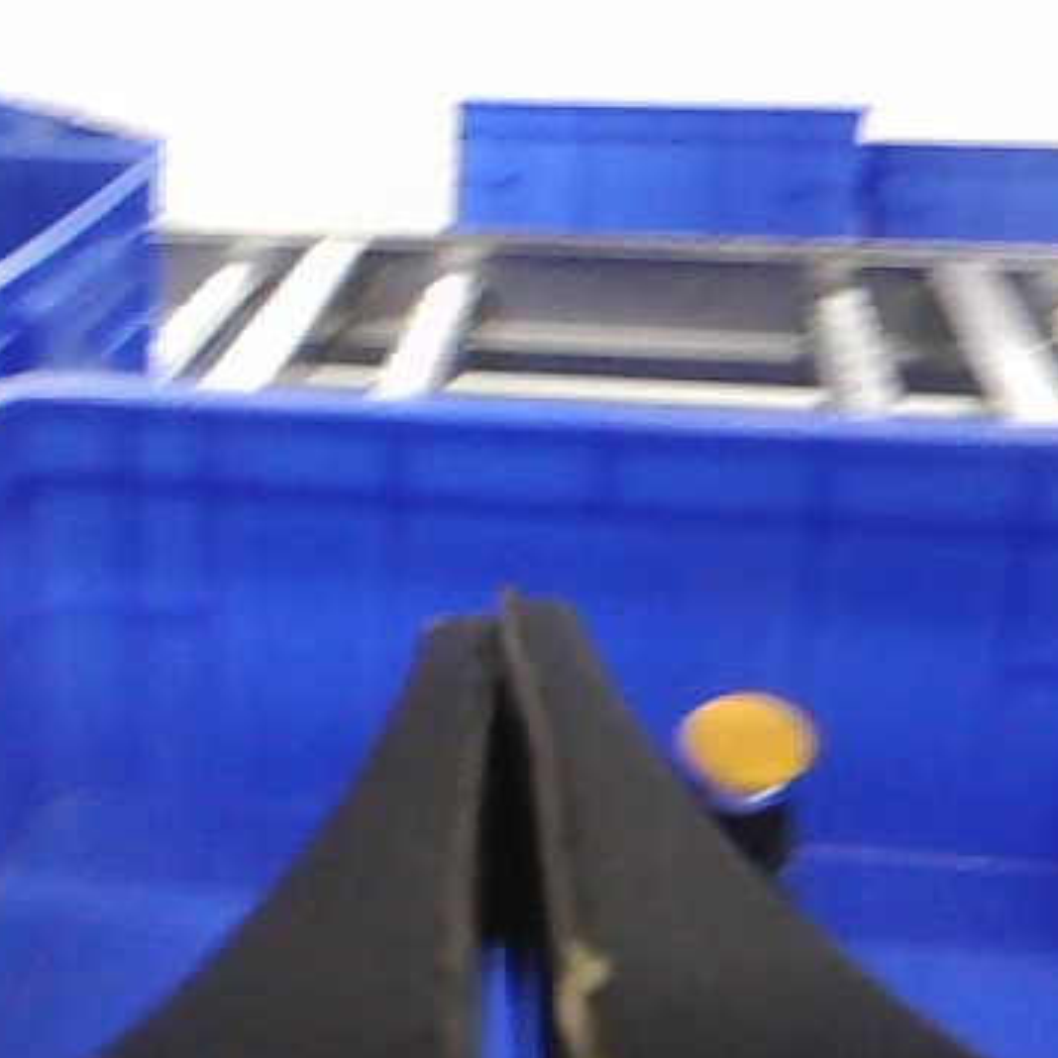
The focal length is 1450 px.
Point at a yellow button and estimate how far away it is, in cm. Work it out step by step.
Position in the image: (750, 741)
Opposite edges: (729, 696), (768, 793)
Size in the image = sqrt((768 - 729)^2 + (793 - 696)^2) = 105 px
Actual size: about 3.3 cm
Distance from the camera = focal length * actual size / size in the image = 1450 * 3.3 / 105 = 45.6 cm
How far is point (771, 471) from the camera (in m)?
0.450
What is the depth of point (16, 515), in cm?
47.7
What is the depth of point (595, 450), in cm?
45.5
